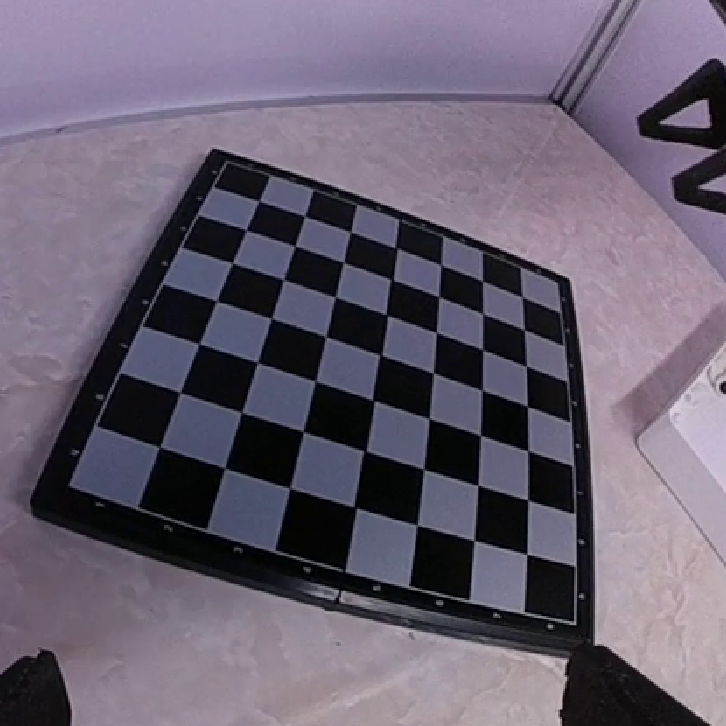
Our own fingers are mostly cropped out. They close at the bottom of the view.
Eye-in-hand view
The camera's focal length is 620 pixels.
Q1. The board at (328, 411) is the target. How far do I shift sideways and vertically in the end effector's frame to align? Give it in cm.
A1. 1.2 centimeters right; 6.2 centimeters down

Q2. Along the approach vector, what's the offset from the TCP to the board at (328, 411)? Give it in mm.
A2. ~214 millimeters

